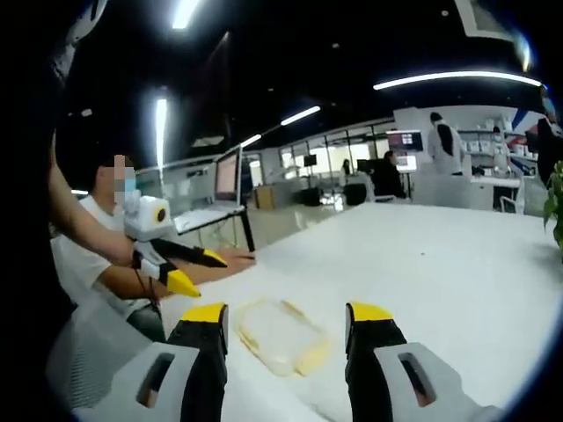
How far back from the lens is point (x=270, y=229), in m? Roughly is fine.
=> 3.7
How far back from the lens is point (x=320, y=198), in m? Roughly is fine.
=> 5.1
How far back from the lens is point (x=282, y=150), in m? Roughly is fine.
=> 5.7
